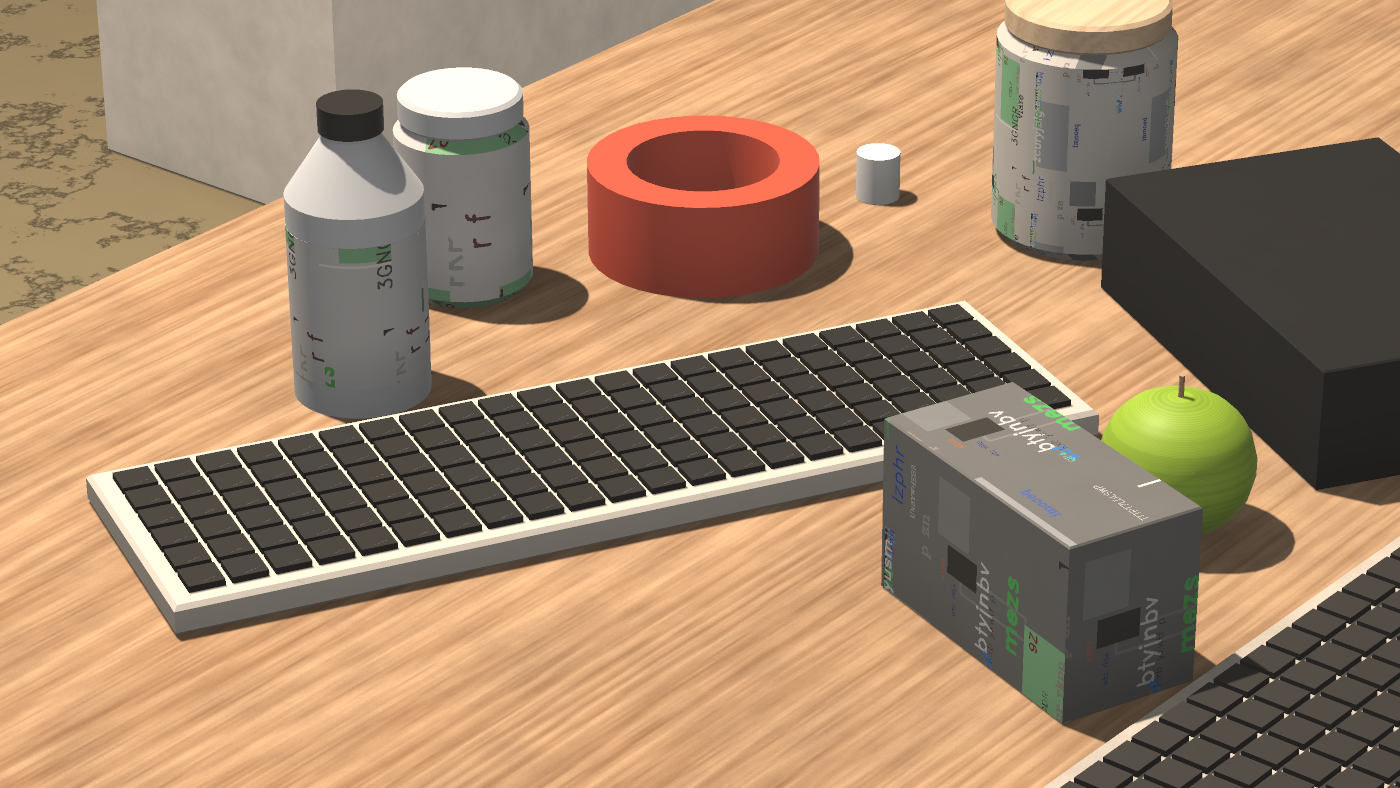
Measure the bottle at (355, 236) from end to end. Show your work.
Actual span: about 15.1 cm
Endpoints: (348, 89), (365, 417)
Span in pixels = sqrt((365 - 348)^2 + (417 - 89)^2) = 328 px
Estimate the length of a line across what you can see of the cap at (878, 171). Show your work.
Actual span: about 3.1 cm
Endpoints: (878, 143), (878, 204)
Span in pixels = 204 - 143 = 61 px
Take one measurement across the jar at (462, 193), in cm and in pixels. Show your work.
Actual span: about 11.5 cm
Endpoints: (459, 68), (465, 307)
Span in pixels = sqrt((465 - 459)^2 + (307 - 68)^2) = 239 px
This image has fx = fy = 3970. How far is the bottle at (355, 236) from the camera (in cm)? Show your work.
Depth = focal length * actual span / span in pixels = 3970 * 15.1 / 328 = 182.8 cm
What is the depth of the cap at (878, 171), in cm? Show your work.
Depth = focal length * actual span / span in pixels = 3970 * 3.1 / 61 = 201.8 cm
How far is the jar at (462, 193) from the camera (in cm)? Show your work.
Depth = focal length * actual span / span in pixels = 3970 * 11.5 / 239 = 191.0 cm
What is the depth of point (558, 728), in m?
1.576
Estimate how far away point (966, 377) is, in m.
1.815
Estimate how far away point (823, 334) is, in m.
1.856
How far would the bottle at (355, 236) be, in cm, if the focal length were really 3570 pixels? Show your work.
Depth = focal length * actual span / span in pixels = 3570 * 15.1 / 328 = 164.4 cm
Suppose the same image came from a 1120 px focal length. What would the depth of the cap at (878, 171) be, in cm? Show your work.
Depth = focal length * actual span / span in pixels = 1120 * 3.1 / 61 = 56.9 cm
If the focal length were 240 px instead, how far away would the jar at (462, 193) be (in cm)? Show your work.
Depth = focal length * actual span / span in pixels = 240 * 11.5 / 239 = 11.5 cm
